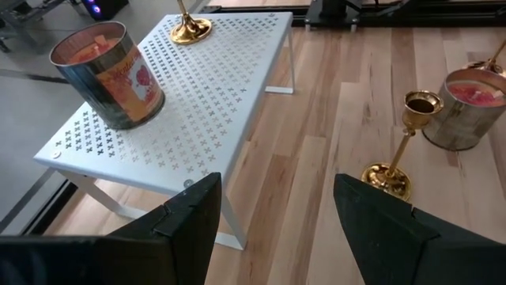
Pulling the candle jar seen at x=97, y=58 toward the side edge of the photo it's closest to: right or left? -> Left.
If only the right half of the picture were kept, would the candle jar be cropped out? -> Yes.
